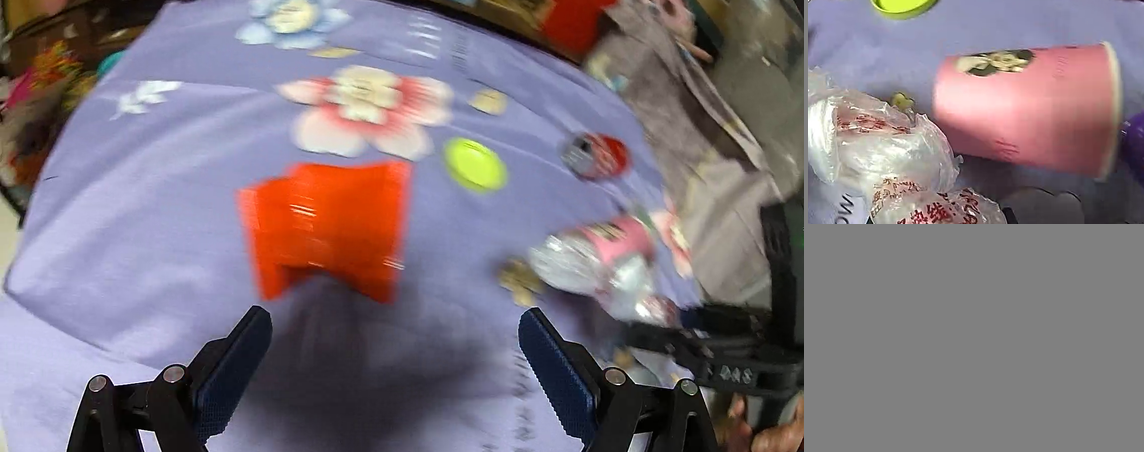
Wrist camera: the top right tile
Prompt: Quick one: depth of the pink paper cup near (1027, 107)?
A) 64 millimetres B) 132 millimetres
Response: B

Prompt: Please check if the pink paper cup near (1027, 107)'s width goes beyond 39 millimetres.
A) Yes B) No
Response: A

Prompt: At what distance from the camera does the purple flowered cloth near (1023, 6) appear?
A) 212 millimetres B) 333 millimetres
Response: A

